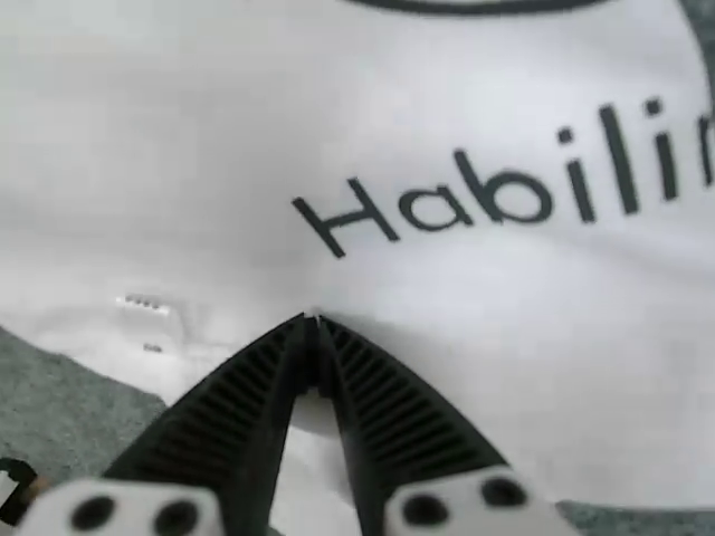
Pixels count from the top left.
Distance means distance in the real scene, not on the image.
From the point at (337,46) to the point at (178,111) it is 4 cm.
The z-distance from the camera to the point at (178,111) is 11 cm.
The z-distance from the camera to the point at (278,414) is 11 cm.
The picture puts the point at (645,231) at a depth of 11 cm.
